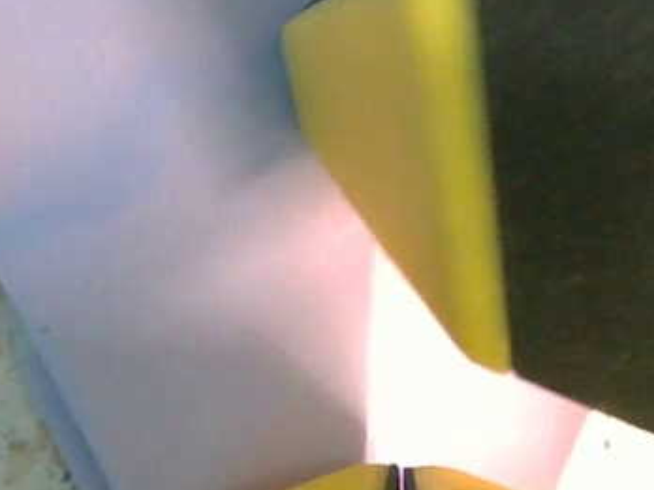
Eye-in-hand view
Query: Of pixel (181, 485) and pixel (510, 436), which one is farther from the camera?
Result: Looks like pixel (510, 436).
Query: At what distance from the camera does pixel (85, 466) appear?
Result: About 83 millimetres from the camera.
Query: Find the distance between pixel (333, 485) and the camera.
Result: The camera is 82 millimetres from pixel (333, 485).
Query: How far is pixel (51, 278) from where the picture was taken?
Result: 79 millimetres from the camera.
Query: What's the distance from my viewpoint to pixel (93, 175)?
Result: Estimated at 79 millimetres.
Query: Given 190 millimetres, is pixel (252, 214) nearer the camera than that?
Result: yes
